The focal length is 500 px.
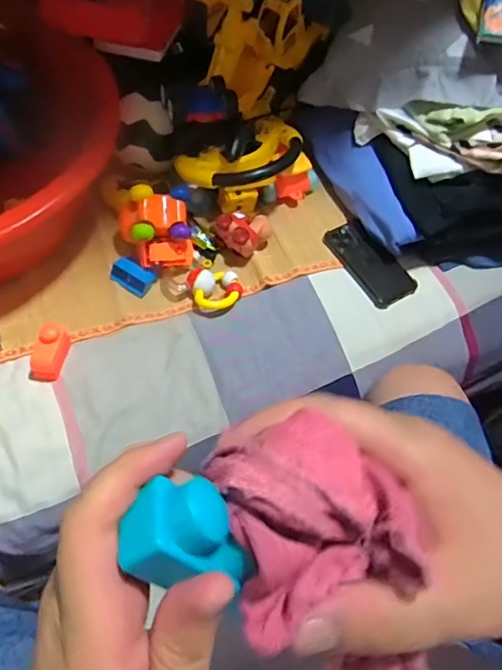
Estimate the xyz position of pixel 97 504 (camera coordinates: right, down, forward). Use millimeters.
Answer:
(-55, 60, 183)

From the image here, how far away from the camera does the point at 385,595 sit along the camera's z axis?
0.19 metres

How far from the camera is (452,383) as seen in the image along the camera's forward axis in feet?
2.21

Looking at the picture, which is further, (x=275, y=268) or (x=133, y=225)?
(x=275, y=268)

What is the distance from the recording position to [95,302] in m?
0.72

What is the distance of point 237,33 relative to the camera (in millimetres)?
748

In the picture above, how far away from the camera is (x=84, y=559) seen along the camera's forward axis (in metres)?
0.18

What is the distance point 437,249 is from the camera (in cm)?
75.9

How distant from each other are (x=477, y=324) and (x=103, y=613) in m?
0.85

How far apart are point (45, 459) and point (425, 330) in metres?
0.54

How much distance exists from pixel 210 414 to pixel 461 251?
0.45m

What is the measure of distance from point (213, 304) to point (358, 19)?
20.93 inches

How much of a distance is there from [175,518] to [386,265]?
66.9 cm

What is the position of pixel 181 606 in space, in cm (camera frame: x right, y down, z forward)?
(-2.4, 9.1, 17.8)

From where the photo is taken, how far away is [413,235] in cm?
72.0

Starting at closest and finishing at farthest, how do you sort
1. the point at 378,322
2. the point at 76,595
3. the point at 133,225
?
1. the point at 76,595
2. the point at 133,225
3. the point at 378,322

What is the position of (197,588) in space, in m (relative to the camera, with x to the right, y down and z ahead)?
(-0.019, 0.085, 0.179)

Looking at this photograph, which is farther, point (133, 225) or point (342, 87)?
point (342, 87)

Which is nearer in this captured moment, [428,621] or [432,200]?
[428,621]

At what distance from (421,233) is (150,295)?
395mm

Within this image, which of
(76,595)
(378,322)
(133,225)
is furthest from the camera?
(378,322)

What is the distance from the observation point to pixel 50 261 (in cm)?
75.6

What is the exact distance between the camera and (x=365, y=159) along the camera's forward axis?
78.7 centimetres
